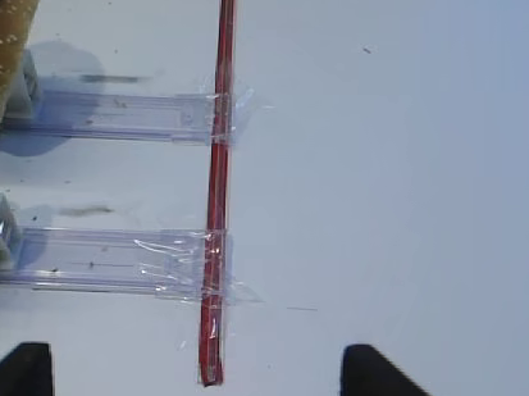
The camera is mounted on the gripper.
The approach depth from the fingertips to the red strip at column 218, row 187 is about 0.248 metres.
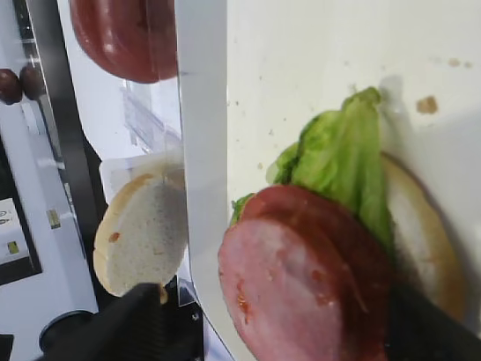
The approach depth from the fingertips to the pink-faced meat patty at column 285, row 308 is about 0.017 metres.
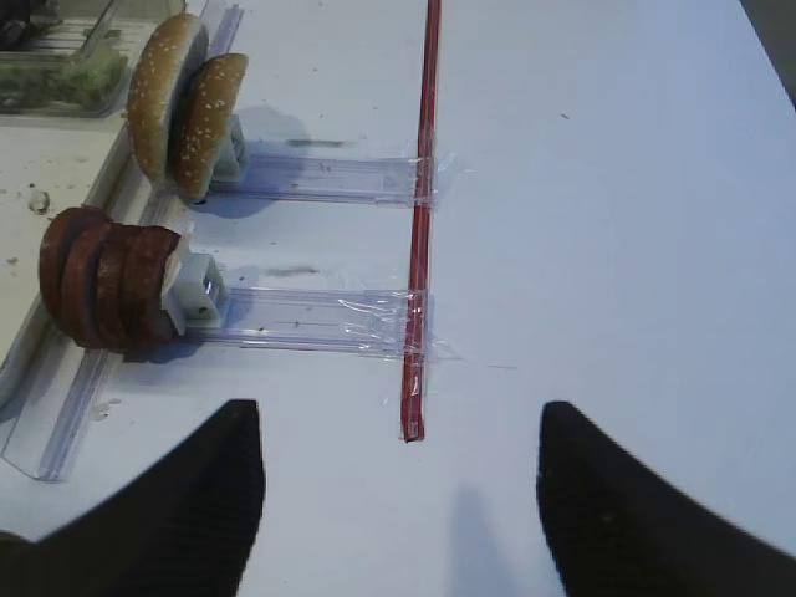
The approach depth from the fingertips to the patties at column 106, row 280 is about 0.162 metres.
